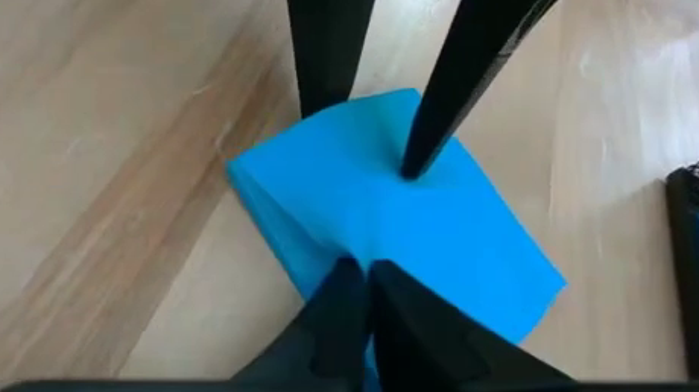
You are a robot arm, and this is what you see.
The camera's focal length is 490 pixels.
Looking at this photo, is pixel (356, 140) farther from the camera than pixel (579, 63)? (yes/no) no
Using depth, how far is pixel (619, 249) from pixel (356, 140)? 10.4 cm
how far between pixel (658, 262) and pixel (175, 108) 16.6 cm
Out of pixel (286, 239) and pixel (658, 262), which one is the farther away? pixel (658, 262)
